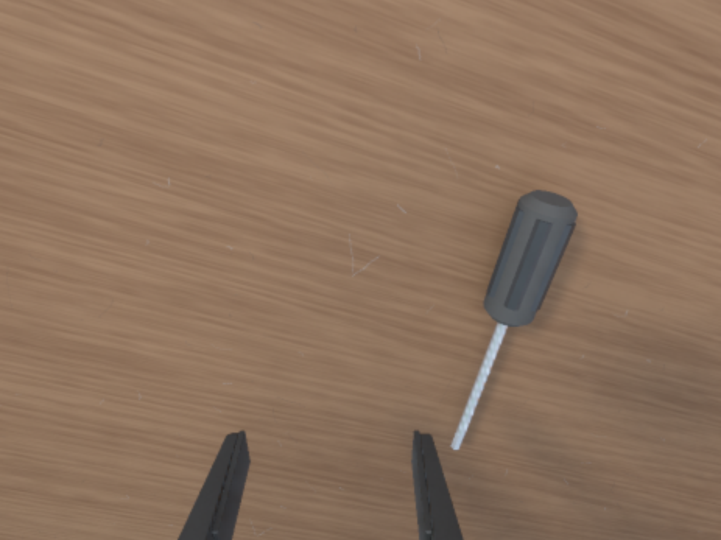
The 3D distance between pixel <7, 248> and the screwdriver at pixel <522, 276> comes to 8 inches.
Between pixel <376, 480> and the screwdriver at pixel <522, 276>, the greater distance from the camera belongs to pixel <376, 480>.
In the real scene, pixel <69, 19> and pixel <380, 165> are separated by 4 inches, point to point.
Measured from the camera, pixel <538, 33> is 6 inches away.
